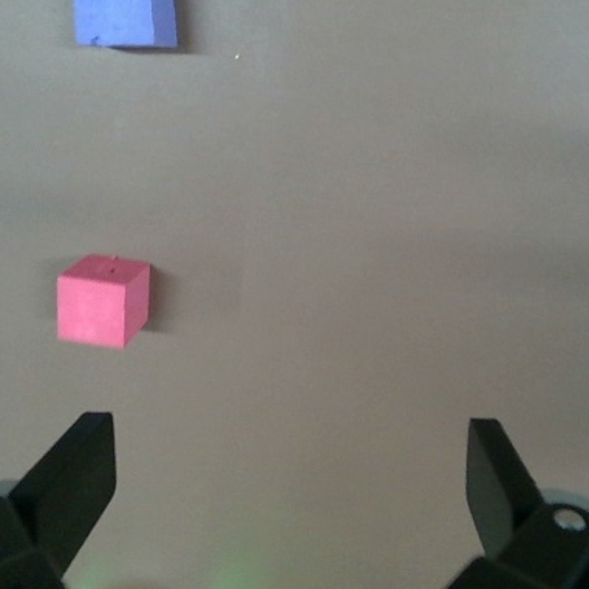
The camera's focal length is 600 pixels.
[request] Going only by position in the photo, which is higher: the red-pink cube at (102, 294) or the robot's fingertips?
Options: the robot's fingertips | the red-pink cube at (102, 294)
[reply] the red-pink cube at (102, 294)
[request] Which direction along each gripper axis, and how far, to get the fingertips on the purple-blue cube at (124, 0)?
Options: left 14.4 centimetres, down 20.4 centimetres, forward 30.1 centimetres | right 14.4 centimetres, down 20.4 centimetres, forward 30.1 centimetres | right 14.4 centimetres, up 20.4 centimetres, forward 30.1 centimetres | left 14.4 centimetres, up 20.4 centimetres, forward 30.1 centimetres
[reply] left 14.4 centimetres, up 20.4 centimetres, forward 30.1 centimetres
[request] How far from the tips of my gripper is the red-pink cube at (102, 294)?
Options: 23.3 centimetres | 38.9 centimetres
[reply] 38.9 centimetres
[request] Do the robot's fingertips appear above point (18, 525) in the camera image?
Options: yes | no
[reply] yes
